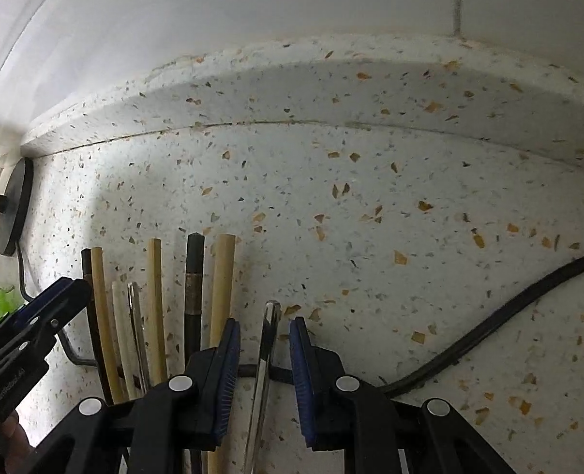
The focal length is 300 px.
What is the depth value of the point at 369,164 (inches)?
about 5.1 inches
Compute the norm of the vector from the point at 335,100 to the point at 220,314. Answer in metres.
about 0.108 metres
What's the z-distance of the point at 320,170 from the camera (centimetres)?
about 13.7 centimetres
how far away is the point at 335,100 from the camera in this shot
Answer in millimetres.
about 118 millimetres
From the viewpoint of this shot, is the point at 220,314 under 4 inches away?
no
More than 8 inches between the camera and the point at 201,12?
no
